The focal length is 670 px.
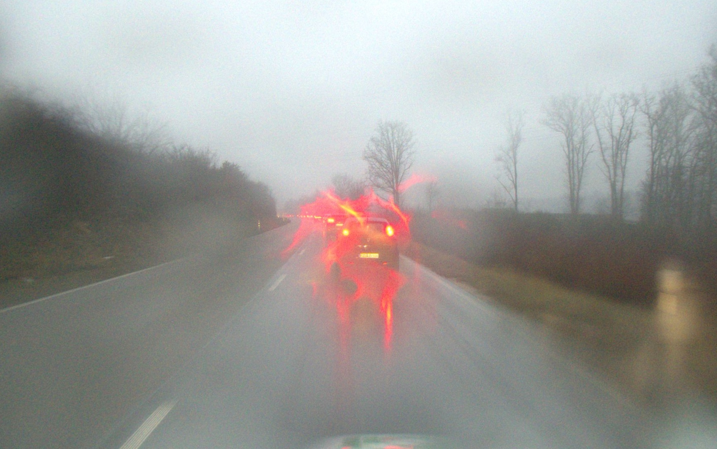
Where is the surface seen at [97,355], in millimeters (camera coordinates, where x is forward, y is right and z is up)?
(7395, -2846, -1357)

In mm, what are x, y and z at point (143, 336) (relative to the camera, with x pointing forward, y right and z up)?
(8443, -2677, -1336)

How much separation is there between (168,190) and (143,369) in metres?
37.5

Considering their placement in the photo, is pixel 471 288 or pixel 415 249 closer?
pixel 471 288

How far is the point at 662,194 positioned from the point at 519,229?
72.0 ft

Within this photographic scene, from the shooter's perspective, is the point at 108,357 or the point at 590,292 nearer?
the point at 108,357

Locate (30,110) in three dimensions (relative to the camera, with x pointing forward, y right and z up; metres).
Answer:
(23.24, -11.33, 3.73)

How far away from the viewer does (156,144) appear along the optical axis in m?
40.4

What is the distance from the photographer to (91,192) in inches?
1117

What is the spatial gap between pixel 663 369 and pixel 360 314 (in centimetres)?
1054

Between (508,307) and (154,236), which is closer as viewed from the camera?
(508,307)

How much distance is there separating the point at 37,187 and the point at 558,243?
17247 millimetres

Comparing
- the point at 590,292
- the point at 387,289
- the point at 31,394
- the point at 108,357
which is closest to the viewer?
the point at 31,394

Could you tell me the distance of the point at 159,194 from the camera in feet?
130

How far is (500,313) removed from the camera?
415 inches

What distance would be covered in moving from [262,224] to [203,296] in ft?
147

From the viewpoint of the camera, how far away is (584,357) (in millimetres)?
7539

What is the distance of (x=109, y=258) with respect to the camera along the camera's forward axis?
22.6 metres

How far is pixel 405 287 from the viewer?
16.8m

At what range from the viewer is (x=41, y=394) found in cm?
571

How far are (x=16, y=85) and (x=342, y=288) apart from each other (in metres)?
12.7

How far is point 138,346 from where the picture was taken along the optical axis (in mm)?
7820

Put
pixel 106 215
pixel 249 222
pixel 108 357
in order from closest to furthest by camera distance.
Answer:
pixel 108 357
pixel 106 215
pixel 249 222
